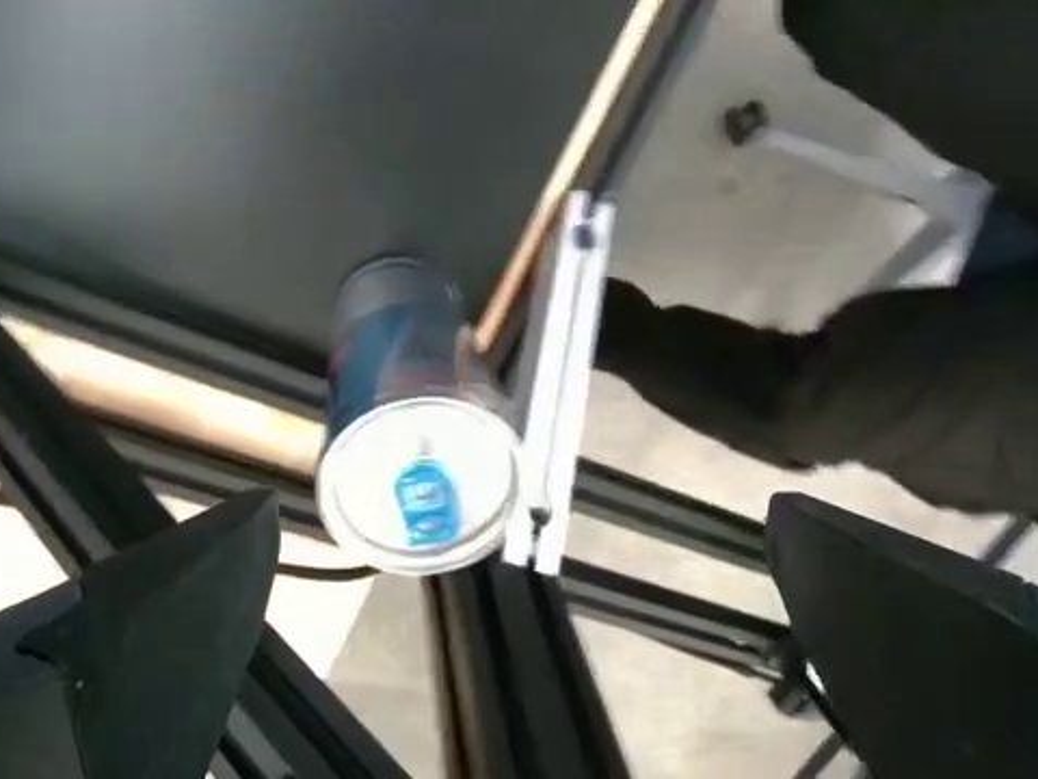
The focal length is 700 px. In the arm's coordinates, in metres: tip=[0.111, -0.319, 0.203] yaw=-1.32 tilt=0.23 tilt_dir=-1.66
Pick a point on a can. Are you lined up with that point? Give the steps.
Can: at (420, 451)
Spot straight below the gripper: (400, 286)
Offset right in the picture ≈ -0.005 m (as if seen from straight overhead; perspective puts the point's pixel right of the landing spot)
Offset up in the picture ≈ -0.021 m
Picture right, in the arm's axes = (cos(yaw), sin(yaw)) = (cos(-1.32), sin(-1.32)) = (0.248, -0.969)
Picture up, in the arm's axes = (-sin(yaw), cos(yaw)) = (0.969, 0.248)
Move = offset right * picture right + offset up * picture up = -0.005 * (0.248, -0.969) + (-0.021) * (0.969, 0.248) = (-0.022, 0.000) m
Goal = tip + move = (0.111, -0.319) + (-0.022, 0.000) = (0.089, -0.319) m
Distance to move = sqrt((-0.022)^2 + 0.000^2) = 0.022 m
Lined up (within 0.02 m)? 0.022 >= 0.02, so no
